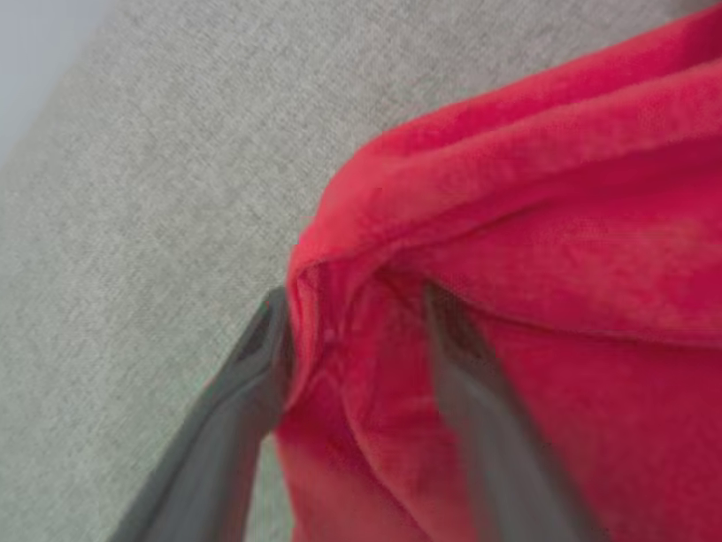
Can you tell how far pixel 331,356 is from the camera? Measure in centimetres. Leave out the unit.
10.1
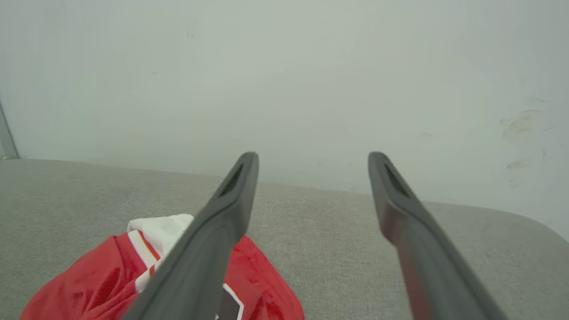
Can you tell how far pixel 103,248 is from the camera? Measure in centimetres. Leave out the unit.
24.2
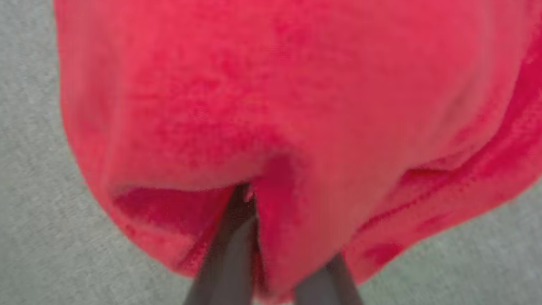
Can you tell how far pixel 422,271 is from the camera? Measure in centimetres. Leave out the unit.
11.4
